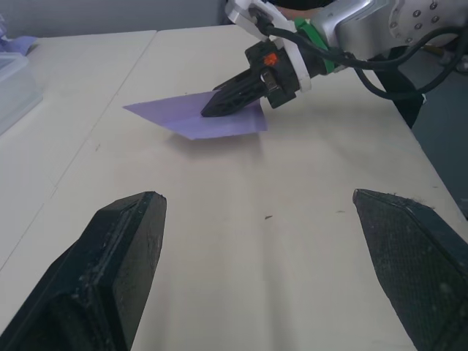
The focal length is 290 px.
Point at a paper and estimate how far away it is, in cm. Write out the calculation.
Position in the image: (183, 119)
Edge pixels: (192, 94), (197, 139)
Span in the image = sqrt((197 - 192)^2 + (139 - 94)^2) = 45 px
Physical span: about 4.9 cm
Depth = focal length * physical span / span in the image = 290 * 4.9 / 45 = 31.6 cm
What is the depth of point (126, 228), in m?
0.068
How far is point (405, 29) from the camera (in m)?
0.250
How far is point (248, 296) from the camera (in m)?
0.195
